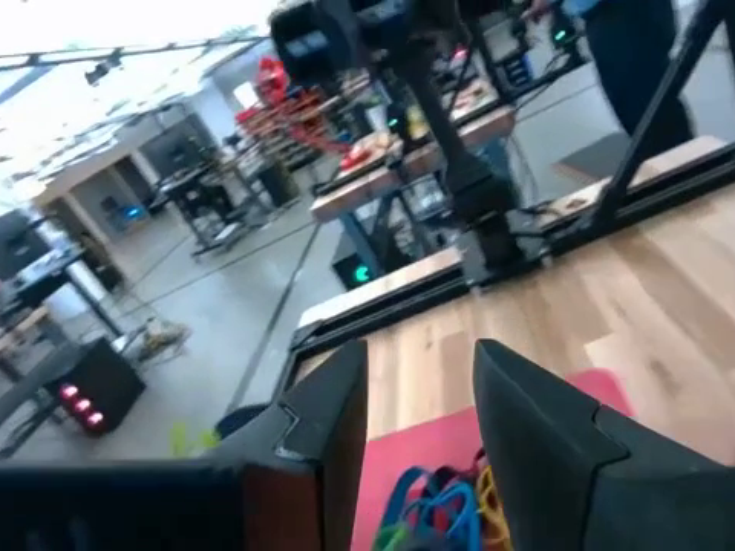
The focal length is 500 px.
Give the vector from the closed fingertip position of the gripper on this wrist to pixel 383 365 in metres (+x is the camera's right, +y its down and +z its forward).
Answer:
(0.009, 0.105, 0.583)

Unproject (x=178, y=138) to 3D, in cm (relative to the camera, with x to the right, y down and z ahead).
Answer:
(-195.8, -142.1, 520.7)

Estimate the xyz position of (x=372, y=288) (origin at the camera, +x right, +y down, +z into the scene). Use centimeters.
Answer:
(1.0, 2.4, 90.9)

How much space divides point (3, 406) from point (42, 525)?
13.115ft

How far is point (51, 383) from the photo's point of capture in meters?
3.205

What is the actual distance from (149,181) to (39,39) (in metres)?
1.494

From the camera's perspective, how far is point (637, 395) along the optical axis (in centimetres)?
43.4

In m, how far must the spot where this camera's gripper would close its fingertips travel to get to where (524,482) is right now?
0.035

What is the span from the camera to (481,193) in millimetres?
690

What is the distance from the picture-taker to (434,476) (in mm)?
446

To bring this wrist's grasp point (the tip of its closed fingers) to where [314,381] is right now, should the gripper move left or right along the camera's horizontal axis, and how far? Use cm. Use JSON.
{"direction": "left", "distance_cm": 2.3}

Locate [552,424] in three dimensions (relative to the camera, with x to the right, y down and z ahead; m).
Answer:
(0.026, 0.021, 0.068)

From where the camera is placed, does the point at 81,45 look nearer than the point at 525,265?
No

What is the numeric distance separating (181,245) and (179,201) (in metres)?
0.498

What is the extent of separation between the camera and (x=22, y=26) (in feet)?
13.779

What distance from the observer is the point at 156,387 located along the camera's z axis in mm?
3552

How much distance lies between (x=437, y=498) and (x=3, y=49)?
5.241 meters

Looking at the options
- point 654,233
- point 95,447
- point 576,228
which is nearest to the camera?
point 654,233

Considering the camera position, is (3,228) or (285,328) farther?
(3,228)

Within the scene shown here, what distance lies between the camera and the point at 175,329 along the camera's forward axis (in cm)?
445.0

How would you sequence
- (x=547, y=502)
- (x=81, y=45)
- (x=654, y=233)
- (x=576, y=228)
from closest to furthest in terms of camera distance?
(x=547, y=502), (x=654, y=233), (x=576, y=228), (x=81, y=45)

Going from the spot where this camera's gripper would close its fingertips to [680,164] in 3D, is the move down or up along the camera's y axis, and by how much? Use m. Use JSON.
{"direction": "up", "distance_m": 0.184}

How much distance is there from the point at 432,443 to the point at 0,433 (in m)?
4.059

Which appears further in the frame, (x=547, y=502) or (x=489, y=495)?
(x=489, y=495)

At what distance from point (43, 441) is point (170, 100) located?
3313mm

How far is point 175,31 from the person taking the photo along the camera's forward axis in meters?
4.816

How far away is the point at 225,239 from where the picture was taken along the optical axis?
18.762 feet
